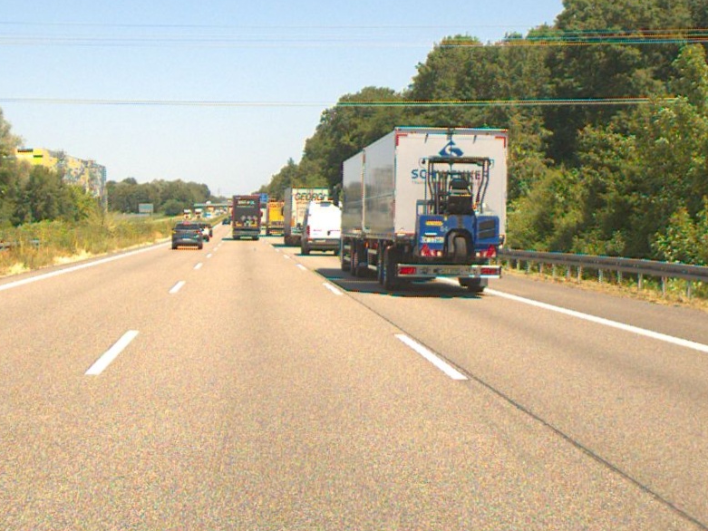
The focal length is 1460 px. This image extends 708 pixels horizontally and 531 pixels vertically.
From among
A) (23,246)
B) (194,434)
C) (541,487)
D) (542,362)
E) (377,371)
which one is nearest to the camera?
(541,487)

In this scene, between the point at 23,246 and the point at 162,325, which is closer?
the point at 162,325

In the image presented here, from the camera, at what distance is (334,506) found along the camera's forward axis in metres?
8.01

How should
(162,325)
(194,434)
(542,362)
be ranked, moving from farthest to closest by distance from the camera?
(162,325), (542,362), (194,434)

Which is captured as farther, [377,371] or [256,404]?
[377,371]

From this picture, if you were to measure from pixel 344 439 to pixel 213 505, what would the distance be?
2516 millimetres

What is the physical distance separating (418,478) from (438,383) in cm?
531

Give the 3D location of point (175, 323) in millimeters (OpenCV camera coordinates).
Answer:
(-2692, 837, 21944)

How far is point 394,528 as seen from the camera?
7453 mm

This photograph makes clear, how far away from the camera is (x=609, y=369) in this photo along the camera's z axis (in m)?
16.0

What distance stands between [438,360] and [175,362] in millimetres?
2982

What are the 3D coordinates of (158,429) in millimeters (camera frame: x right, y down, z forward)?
(-1459, 1155, 10860)

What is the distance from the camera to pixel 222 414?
11.7m

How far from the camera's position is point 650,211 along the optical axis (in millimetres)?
46280

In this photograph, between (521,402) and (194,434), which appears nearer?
(194,434)

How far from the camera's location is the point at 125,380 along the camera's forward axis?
14.1 m

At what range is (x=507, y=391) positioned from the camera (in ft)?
45.1

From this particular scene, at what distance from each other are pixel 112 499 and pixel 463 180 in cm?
2334

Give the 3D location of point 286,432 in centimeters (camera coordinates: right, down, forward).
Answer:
(-50, 116, 1068)

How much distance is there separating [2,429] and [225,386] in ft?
11.1

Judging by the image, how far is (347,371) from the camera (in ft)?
49.9

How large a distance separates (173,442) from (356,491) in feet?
6.87

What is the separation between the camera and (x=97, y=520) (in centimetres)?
754
